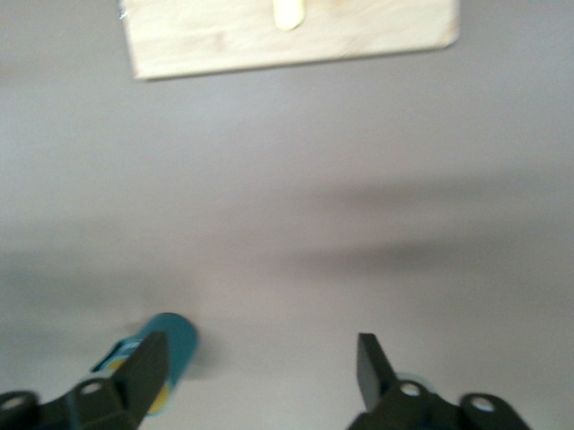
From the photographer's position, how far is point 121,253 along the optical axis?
44.7 centimetres

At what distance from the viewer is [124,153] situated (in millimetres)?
411

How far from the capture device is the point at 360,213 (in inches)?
15.91

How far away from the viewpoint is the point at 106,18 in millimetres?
373

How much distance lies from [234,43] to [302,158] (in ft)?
0.46

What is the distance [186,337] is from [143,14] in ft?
1.24

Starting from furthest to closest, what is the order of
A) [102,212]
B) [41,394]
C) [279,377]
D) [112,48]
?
1. [41,394]
2. [279,377]
3. [102,212]
4. [112,48]

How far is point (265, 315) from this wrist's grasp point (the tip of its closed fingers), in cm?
29.6

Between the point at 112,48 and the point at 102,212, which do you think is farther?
the point at 102,212

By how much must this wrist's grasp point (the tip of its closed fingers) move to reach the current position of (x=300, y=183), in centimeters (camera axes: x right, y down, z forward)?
(2.4, -9.8, 23.8)

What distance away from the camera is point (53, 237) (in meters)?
0.45

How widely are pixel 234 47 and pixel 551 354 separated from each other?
522 millimetres

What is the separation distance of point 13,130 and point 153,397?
43.7 cm

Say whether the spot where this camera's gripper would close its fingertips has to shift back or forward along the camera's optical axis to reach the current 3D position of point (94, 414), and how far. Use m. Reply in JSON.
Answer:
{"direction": "back", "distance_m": 0.069}

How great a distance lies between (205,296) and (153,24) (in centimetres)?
32.0

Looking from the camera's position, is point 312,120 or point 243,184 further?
point 243,184

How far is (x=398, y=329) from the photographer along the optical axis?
438 mm

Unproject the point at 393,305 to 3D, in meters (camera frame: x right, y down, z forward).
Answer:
(0.129, 0.111, 0.431)

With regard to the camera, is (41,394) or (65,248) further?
(41,394)

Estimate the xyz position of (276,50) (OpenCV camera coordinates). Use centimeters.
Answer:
(-1.3, -17.4, 36.1)

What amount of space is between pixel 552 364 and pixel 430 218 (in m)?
0.25

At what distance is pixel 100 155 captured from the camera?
0.41 m

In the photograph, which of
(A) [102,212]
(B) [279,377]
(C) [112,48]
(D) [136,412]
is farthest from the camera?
(B) [279,377]

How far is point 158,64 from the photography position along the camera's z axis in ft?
1.22

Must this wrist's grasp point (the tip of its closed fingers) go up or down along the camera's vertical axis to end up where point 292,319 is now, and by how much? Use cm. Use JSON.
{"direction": "down", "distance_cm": 7.4}

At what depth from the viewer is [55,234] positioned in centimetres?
44.8

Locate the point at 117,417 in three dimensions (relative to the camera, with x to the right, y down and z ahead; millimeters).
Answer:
(-46, 53, 91)
